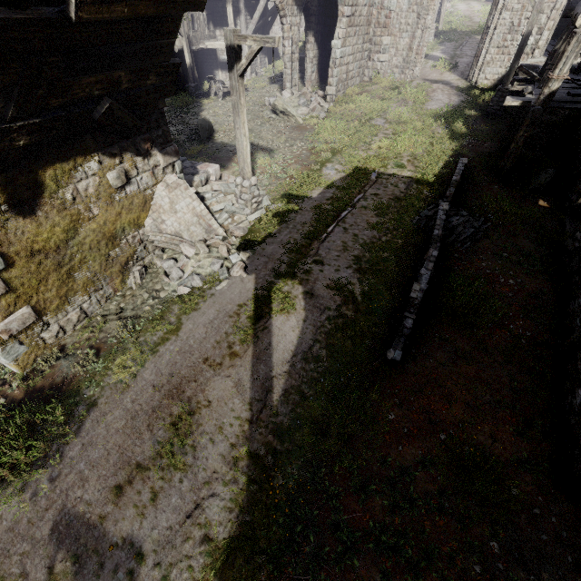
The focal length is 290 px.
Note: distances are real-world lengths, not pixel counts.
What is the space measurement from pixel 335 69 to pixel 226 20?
1466 cm

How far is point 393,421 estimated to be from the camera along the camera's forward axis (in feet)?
17.5

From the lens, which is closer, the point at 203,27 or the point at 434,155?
the point at 434,155

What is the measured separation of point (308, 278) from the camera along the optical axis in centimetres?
773

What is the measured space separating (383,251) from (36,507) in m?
8.86

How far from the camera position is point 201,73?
87.7 ft

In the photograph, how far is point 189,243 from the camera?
8406 millimetres

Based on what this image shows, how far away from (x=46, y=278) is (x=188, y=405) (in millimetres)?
4033

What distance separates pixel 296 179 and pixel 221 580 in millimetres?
11478

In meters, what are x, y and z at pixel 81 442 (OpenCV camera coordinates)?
(-3.70, 2.69, 5.14)

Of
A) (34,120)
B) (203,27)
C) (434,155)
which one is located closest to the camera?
(34,120)

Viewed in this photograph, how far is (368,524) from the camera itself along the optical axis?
171 inches

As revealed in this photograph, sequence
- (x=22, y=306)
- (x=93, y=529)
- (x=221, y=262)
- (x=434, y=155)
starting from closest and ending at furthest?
1. (x=93, y=529)
2. (x=22, y=306)
3. (x=221, y=262)
4. (x=434, y=155)

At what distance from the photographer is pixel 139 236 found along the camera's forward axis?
312 inches

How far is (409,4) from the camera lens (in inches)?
678

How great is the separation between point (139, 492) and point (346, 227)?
8.09 m

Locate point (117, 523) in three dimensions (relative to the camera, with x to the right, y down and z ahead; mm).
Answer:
(-2598, 3497, 4363)

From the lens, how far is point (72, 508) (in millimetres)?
4496

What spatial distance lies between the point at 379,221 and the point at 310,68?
55.2ft

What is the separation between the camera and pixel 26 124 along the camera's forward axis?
181 inches

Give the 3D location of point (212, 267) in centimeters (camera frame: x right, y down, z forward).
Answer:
(-212, -63, 795)

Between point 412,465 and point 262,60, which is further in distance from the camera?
point 262,60

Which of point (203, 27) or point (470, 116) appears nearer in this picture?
point (470, 116)
